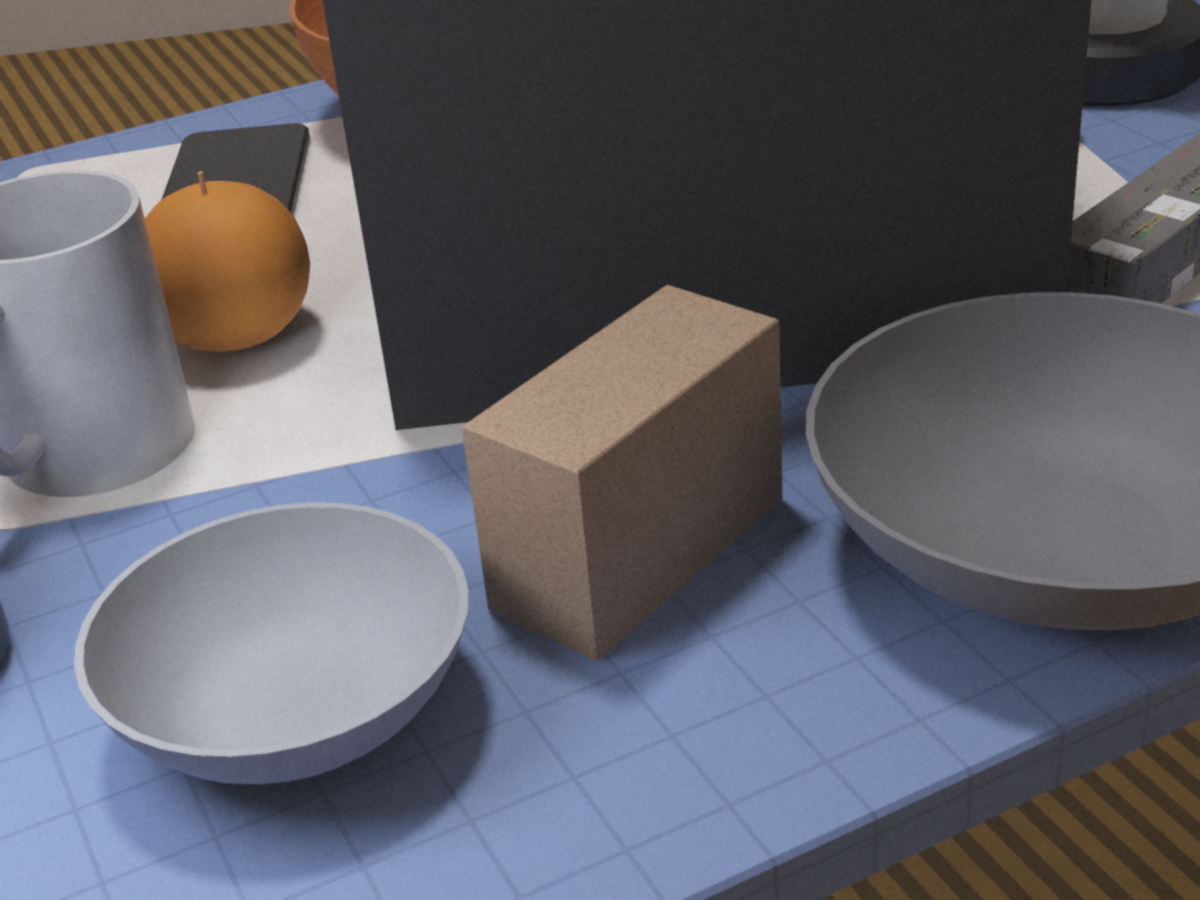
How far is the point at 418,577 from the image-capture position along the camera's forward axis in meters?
0.638

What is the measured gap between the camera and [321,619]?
0.654 m

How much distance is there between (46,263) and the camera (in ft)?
2.255

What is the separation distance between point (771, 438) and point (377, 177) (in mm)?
191

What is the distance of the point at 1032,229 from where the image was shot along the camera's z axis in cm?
74.4

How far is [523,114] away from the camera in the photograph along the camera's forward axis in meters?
0.695

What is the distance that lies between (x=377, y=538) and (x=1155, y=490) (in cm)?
30.5

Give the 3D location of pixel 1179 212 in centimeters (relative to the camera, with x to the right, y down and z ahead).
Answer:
(27.0, -11.1, 81.1)

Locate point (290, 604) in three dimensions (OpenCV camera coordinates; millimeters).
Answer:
(-117, 58, 656)

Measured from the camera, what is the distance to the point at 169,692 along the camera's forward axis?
62.2 centimetres

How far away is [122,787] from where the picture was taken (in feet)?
1.963

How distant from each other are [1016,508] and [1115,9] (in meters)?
0.429

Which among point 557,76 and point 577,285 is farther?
point 577,285

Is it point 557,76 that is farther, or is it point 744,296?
point 744,296

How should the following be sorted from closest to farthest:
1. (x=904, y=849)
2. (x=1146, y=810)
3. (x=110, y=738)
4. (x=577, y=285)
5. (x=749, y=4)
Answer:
1. (x=904, y=849)
2. (x=110, y=738)
3. (x=749, y=4)
4. (x=577, y=285)
5. (x=1146, y=810)

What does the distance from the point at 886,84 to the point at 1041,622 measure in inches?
9.28

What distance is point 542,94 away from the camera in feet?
2.267

